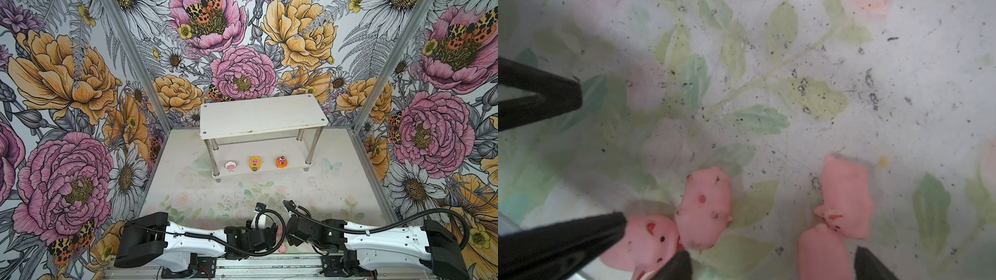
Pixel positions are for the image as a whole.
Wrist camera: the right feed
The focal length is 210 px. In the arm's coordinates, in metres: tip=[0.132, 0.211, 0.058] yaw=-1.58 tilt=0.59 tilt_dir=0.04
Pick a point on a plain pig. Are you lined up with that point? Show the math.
Plain pig: at (825, 266)
Going straight down, the gripper lands at: (772, 227)
Error right in the picture ≈ 0.031 m
Error up in the picture ≈ -0.015 m
Picture right, in the arm's axes = (cos(yaw), sin(yaw)) = (cos(-1.58), sin(-1.58)) = (-0.009, -1.000)
Picture up, in the arm's axes = (-sin(yaw), cos(yaw)) = (1.000, -0.009)
Move = error right * picture right + error up * picture up = 0.031 * (-0.009, -1.000) + (-0.015) * (1.000, -0.009) = (-0.015, -0.031) m
Goal = tip + move = (0.132, 0.211) + (-0.015, -0.031) = (0.117, 0.180) m
Length of the move = sqrt((-0.015)^2 + (-0.031)^2) = 0.034 m
Lined up (within 0.02 m)? 0.034 >= 0.02, so no
